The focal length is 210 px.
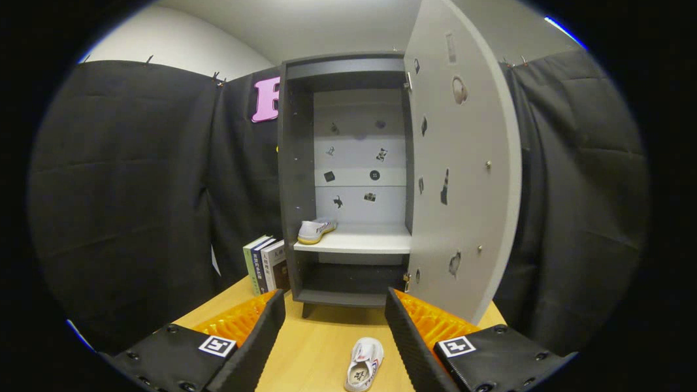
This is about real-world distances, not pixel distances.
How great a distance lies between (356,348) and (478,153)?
1.773ft

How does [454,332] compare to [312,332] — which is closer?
[454,332]

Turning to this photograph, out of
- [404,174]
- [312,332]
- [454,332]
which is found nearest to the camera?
[454,332]

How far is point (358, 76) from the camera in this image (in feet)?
1.709

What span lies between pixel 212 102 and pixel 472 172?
1271 mm

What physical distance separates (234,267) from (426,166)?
3.619 ft

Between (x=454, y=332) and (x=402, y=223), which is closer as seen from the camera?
(x=454, y=332)

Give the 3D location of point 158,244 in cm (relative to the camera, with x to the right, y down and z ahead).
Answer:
(-88.1, 24.1, 67.3)

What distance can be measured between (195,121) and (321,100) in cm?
69.4

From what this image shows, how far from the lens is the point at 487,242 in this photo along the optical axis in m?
0.174

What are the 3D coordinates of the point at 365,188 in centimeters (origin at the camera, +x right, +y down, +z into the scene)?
(6.3, -3.2, 78.6)

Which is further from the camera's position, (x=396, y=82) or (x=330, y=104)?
(x=330, y=104)

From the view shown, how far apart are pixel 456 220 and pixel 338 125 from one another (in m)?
0.642

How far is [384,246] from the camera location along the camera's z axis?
1.823 feet

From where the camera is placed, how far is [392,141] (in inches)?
29.54

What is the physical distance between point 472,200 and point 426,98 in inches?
10.18

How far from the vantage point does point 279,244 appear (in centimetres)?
71.6

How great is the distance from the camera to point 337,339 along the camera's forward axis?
49.3 cm

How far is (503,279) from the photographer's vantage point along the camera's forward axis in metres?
0.740

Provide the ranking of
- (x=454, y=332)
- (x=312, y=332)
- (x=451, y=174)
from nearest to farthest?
(x=454, y=332) → (x=451, y=174) → (x=312, y=332)

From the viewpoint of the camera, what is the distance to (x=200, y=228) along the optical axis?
90.2cm

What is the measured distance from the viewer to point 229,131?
93.5cm

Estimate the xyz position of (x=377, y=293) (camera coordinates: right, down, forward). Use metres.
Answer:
(0.093, 0.346, 0.602)
